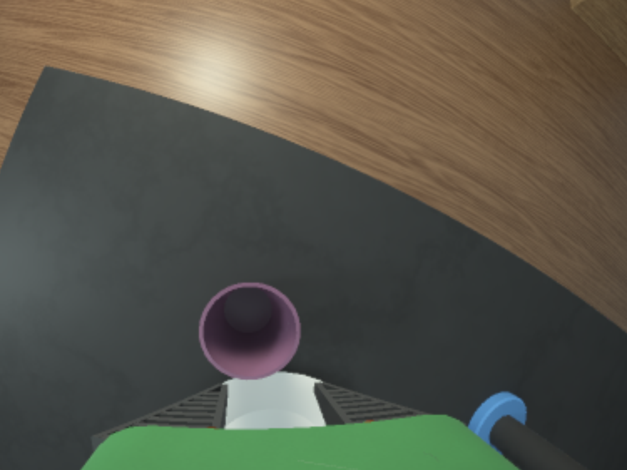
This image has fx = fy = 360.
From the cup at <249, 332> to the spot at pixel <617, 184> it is 192.0 cm.
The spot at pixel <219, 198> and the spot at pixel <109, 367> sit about 20.9 cm from each other.
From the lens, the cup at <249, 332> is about 33.8 cm away.
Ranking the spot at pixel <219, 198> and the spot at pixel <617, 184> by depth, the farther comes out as the spot at pixel <617, 184>.
